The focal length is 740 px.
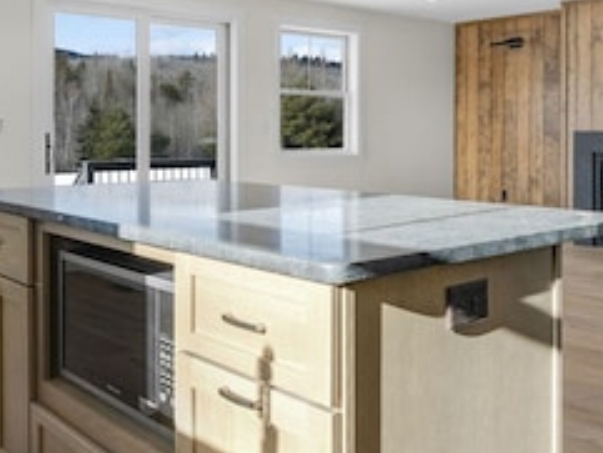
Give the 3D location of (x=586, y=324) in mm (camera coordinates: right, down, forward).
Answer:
(1595, 525, 4172)

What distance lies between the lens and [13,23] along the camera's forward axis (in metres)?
5.43

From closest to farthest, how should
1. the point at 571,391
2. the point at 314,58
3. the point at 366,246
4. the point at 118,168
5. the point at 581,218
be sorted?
the point at 366,246
the point at 581,218
the point at 571,391
the point at 118,168
the point at 314,58

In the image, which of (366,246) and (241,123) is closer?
(366,246)

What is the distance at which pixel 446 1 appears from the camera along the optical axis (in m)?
7.25

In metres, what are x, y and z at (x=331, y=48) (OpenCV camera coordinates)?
(0.33, -1.93, 7.76)

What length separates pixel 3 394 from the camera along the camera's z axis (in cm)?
223

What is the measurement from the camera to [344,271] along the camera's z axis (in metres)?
1.09

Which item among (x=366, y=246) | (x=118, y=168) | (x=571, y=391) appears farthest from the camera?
(x=118, y=168)

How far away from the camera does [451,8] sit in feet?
25.3

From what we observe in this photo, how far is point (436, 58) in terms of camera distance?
8654 millimetres

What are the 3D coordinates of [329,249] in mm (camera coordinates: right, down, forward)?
(47, 32, 1242)

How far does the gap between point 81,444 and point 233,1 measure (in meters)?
5.50

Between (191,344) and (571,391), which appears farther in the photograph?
(571,391)

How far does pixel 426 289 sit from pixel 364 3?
6611 mm

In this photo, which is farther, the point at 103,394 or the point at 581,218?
the point at 103,394

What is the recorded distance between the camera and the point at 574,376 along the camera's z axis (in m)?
3.28

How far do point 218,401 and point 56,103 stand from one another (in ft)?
16.2

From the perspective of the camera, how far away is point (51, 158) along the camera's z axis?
227 inches

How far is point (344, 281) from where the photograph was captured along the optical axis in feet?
3.63

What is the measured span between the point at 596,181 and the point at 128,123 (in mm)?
4336

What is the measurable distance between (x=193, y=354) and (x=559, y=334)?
2.41ft

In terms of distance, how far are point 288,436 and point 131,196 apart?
1.16 m
